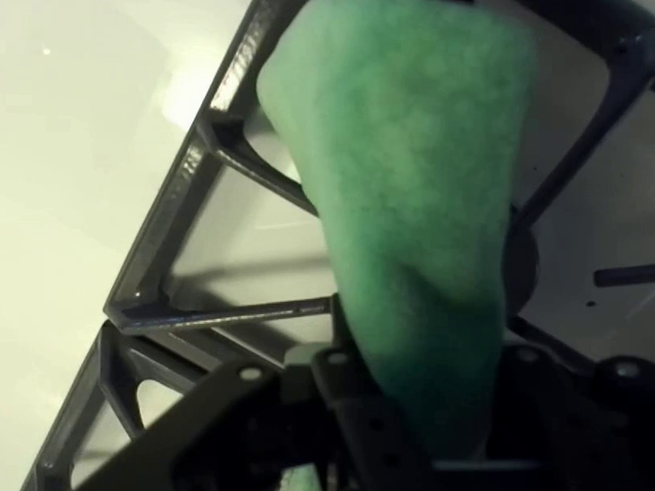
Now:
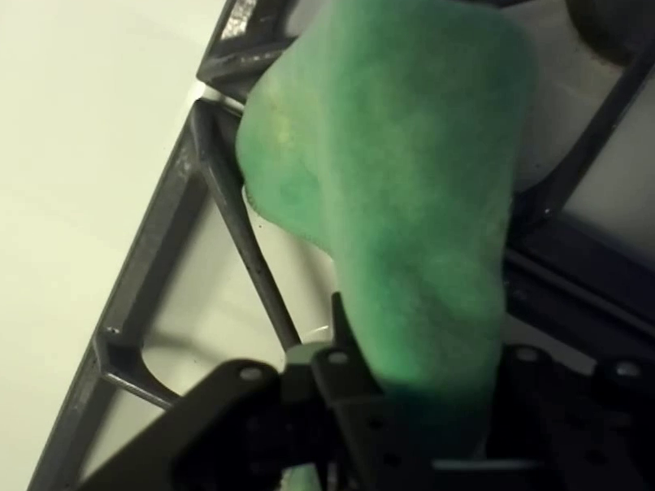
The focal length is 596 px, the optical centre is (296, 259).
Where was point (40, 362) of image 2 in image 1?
out of view
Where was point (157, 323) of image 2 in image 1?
[82, 447]
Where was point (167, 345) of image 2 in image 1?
[90, 460]
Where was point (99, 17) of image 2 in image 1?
[27, 258]
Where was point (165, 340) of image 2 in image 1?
[89, 457]
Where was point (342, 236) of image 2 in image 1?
moved
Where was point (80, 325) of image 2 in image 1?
[22, 452]
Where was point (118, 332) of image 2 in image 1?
[49, 462]
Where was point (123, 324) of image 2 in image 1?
[53, 458]
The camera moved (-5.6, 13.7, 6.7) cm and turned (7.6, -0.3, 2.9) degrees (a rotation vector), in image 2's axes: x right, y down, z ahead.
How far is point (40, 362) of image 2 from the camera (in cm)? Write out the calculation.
Match in image 1: out of view, so can't triangulate
Depth by eye ≈ 27.1 cm
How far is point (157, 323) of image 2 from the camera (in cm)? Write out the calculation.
Match in image 1: (82, 447)
Lens distortion: small
Corrected for the turn = (82, 447) rotated by (-7.6, 0.3, -2.9) degrees = (86, 549)
Disparity in y = 549 − 323 = 226 px
Pixels from centre = 549 − 259 = 290 px
Depth = (focal length × move down − pixels from centre × move ahead) / disparity = (596 × 13.7 − 290 × 6.7) / 226 = (8165.2 − 1943) / 226 = 6222.2 / 226 = 27.5 cm
